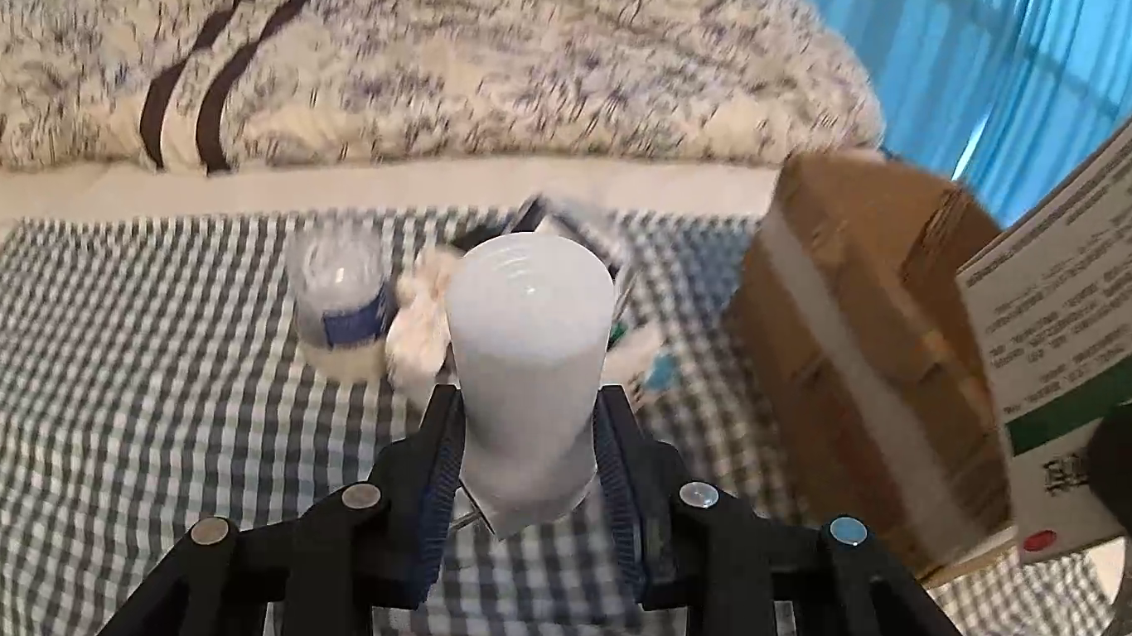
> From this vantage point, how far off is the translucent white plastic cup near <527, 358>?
Around 88 mm.
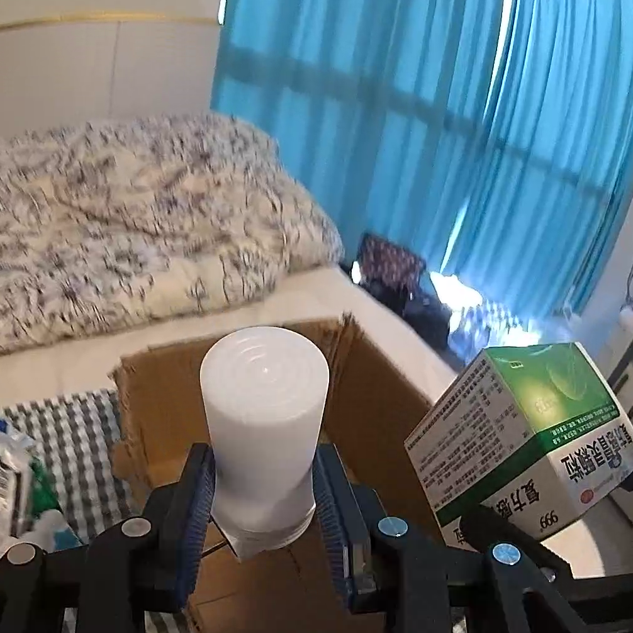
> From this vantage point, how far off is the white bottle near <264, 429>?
Around 86 mm.
